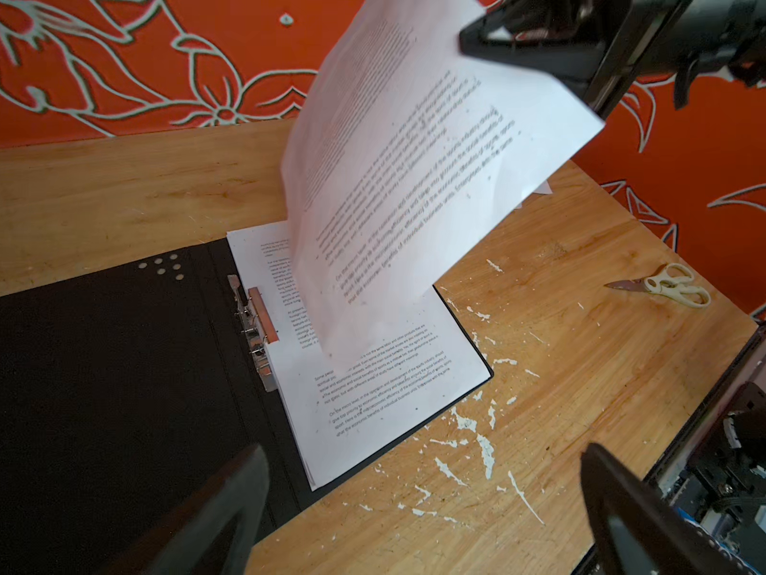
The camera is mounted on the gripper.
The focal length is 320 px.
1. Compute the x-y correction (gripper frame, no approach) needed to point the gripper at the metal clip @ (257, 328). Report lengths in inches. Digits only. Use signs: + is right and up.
-6.8, -4.5
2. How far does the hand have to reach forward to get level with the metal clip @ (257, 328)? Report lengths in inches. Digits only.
9.0
